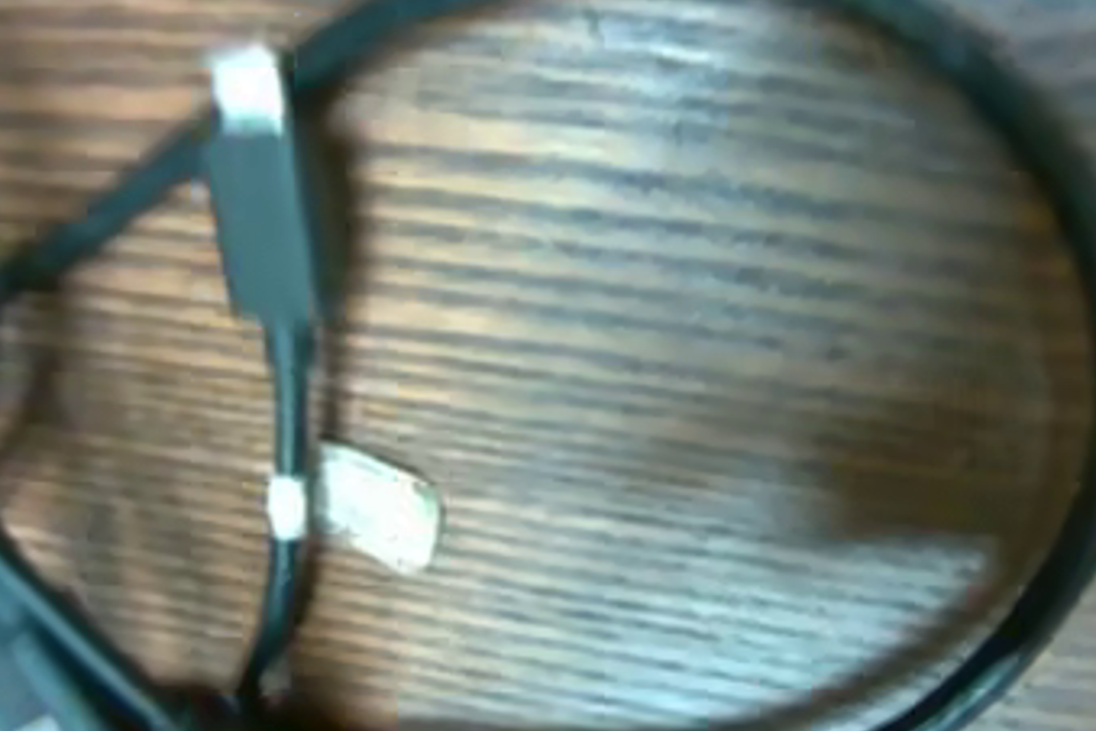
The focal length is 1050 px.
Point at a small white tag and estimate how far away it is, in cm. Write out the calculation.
Location: (379, 502)
Opposite edges: (318, 484), (436, 536)
Size in pixels = sqrt((436 - 318)**2 + (536 - 484)**2) = 129 px
Real size ~ 1.7 cm
Distance = focal length * real size / size in pixels = 1050 * 1.7 / 129 = 13.8 cm
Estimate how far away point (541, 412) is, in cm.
12.4
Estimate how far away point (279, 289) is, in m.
0.118
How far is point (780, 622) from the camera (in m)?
0.124
